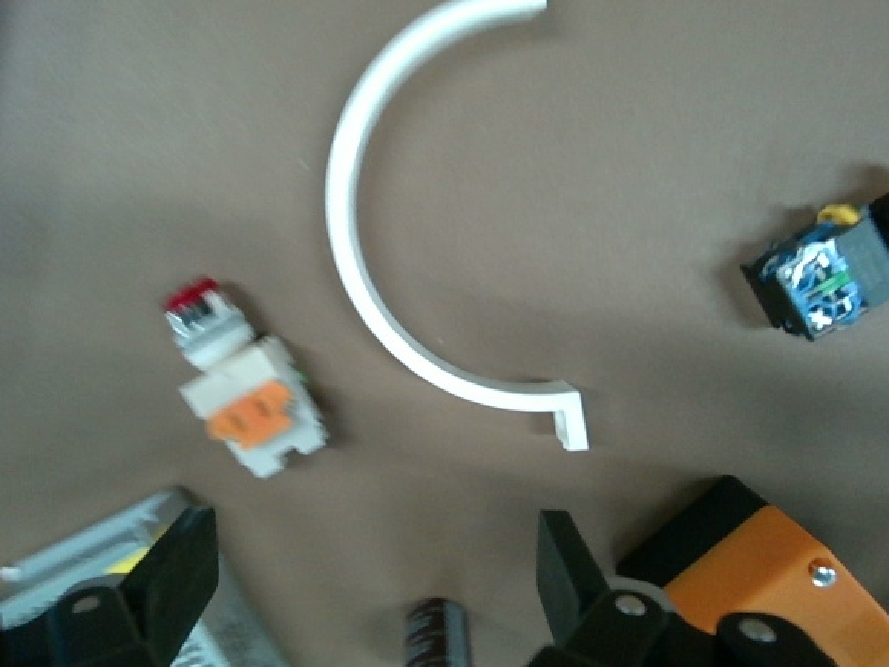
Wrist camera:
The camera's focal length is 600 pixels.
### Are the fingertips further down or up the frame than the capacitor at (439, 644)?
up

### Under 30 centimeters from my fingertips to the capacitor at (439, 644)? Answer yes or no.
yes

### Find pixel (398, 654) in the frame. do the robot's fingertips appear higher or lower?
higher

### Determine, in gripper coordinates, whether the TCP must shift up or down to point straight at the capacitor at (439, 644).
down

